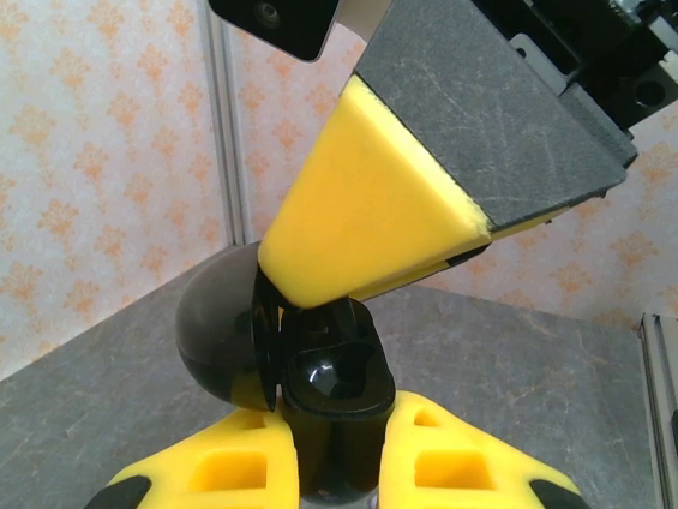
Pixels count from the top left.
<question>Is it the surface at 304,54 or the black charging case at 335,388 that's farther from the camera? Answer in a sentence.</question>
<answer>It's the surface at 304,54.</answer>
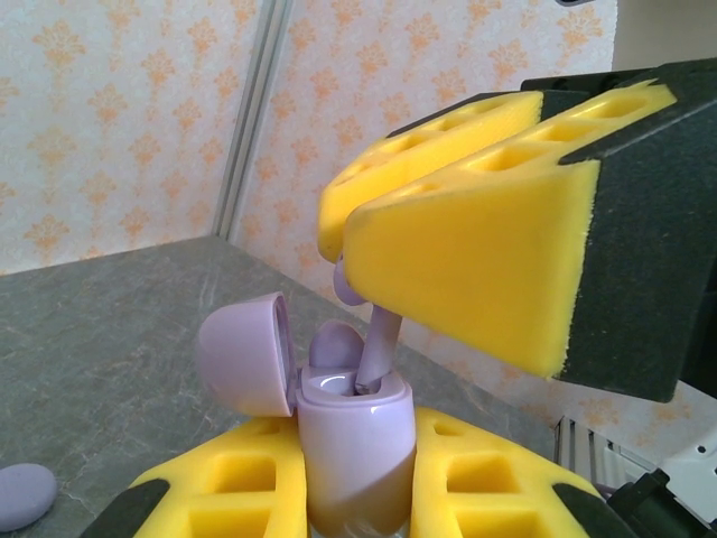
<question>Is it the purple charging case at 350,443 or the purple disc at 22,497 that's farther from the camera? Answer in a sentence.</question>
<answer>It's the purple disc.</answer>
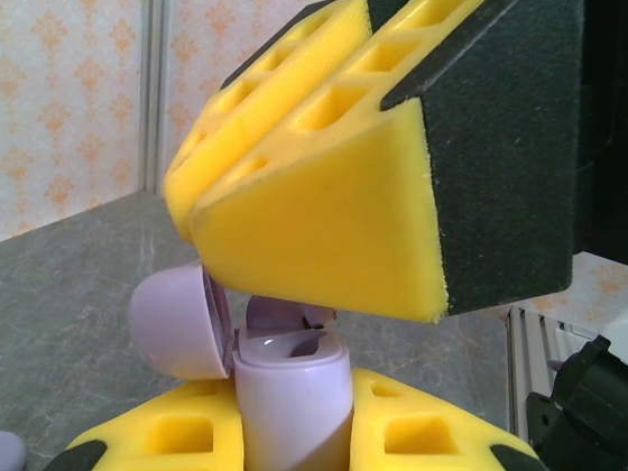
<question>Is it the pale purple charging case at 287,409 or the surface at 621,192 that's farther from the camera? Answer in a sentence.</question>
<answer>It's the surface at 621,192.</answer>
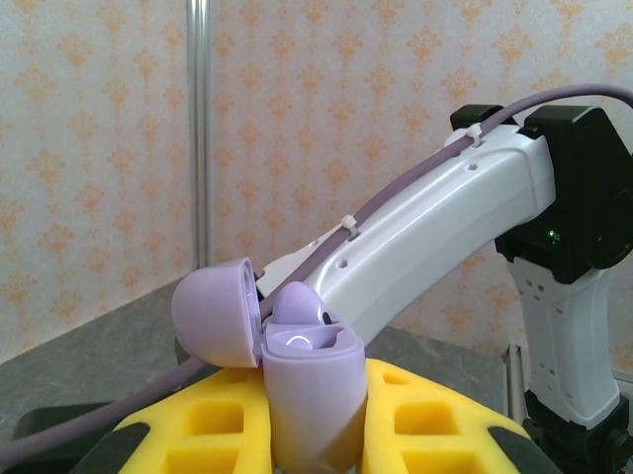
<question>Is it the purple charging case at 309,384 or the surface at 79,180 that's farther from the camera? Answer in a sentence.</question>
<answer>It's the surface at 79,180.</answer>
